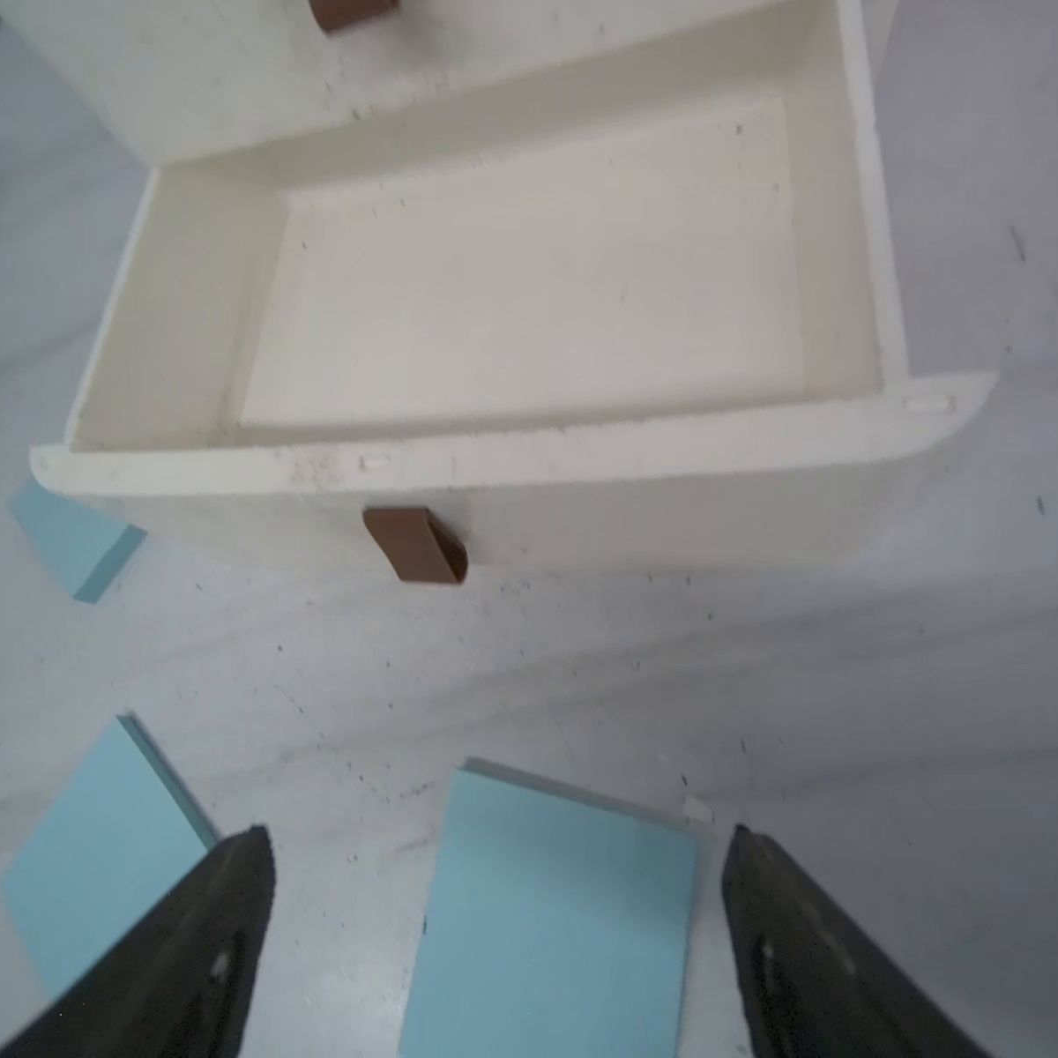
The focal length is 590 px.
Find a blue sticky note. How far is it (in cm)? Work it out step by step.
Position in the image: (563, 883)
Edge pixels: (427, 912), (684, 963)
Apparent span = sqrt((684 - 427)**2 + (963 - 912)**2) = 262 px
Real span ~ 7.8 cm
Depth = focal length * real span / apparent span = 590 * 7.8 / 262 = 17.6 cm
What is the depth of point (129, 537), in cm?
27.5
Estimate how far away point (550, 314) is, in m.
0.23
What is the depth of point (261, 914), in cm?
9.2
